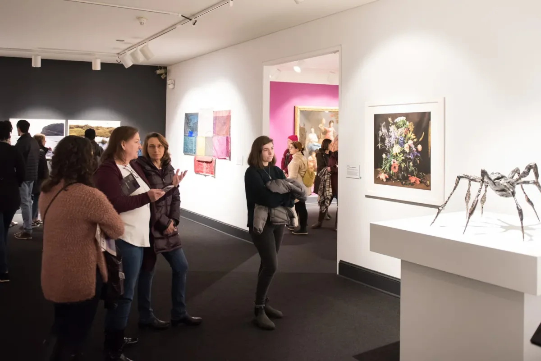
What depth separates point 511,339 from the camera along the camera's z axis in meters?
2.34

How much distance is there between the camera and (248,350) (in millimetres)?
3301

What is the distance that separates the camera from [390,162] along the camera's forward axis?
15.1 ft

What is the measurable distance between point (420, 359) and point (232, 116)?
5.30 meters

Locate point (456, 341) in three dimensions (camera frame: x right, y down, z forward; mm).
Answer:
(1051, 910, 2623)

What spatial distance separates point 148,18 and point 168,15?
327 mm

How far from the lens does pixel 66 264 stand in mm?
2318

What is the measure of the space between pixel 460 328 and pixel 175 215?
2.09 m

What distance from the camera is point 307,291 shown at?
184 inches

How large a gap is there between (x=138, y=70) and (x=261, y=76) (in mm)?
4465

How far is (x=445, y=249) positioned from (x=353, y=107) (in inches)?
108

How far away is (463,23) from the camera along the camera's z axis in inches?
153

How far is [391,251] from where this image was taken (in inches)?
112

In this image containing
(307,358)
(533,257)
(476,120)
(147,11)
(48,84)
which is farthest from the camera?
(48,84)

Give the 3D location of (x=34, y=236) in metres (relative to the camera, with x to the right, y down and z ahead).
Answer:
(-3.64, 0.86, 7.15)

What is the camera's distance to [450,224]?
3.00m

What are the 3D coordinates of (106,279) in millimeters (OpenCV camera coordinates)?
(-883, 532, 2500)

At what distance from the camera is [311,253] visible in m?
6.31

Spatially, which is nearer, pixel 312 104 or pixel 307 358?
pixel 307 358

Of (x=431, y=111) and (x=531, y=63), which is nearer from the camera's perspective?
(x=531, y=63)

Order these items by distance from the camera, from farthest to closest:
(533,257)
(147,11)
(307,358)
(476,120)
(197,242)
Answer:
1. (197,242)
2. (147,11)
3. (476,120)
4. (307,358)
5. (533,257)

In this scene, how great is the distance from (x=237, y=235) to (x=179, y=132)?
3.22m

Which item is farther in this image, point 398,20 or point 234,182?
point 234,182
